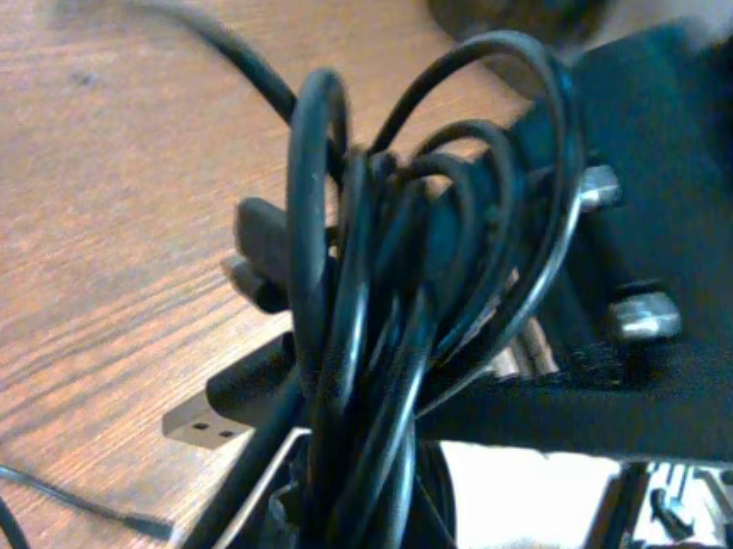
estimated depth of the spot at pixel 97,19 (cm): 33.2
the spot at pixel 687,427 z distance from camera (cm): 7.7
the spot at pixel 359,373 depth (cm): 7.5
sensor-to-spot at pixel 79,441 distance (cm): 24.6
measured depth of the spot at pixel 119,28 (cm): 34.0
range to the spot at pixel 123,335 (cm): 27.5
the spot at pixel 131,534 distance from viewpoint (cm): 24.6
